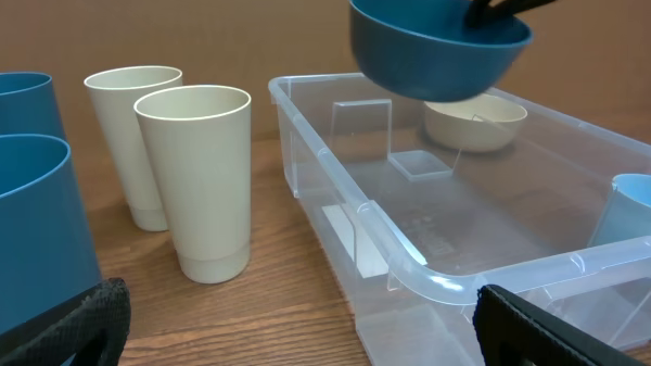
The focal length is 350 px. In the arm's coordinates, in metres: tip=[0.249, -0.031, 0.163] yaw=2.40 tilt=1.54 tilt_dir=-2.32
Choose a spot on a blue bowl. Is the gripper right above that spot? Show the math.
Blue bowl: at (437, 61)
Spot straight below the gripper: below the picture
Error right in the picture ≈ 0.109 m
Error up in the picture ≈ 0.227 m
Picture right, in the arm's axes = (cos(yaw), sin(yaw)) = (cos(2.40), sin(2.40)) = (-0.737, 0.675)
Picture up, in the arm's axes = (-sin(yaw), cos(yaw)) = (-0.675, -0.737)
Move = error right × picture right + error up × picture up = 0.109 × (-0.737, 0.675) + 0.227 × (-0.675, -0.737) = (-0.234, -0.094) m
Target = tip + move = (0.249, -0.031) + (-0.234, -0.094) = (0.015, -0.125) m
Length of the move = √((-0.234)² + (-0.094)²) = 0.252 m
Lined up (within 0.02 m)? 0.252 ≥ 0.02, so no
